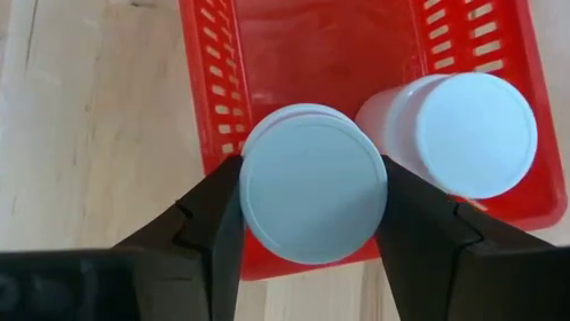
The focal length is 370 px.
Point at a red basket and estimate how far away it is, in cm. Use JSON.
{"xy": [206, 45], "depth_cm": 13.0}
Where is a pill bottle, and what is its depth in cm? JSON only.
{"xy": [314, 185], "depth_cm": 8.6}
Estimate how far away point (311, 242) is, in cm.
8.6
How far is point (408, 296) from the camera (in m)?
0.081
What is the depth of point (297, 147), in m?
0.086
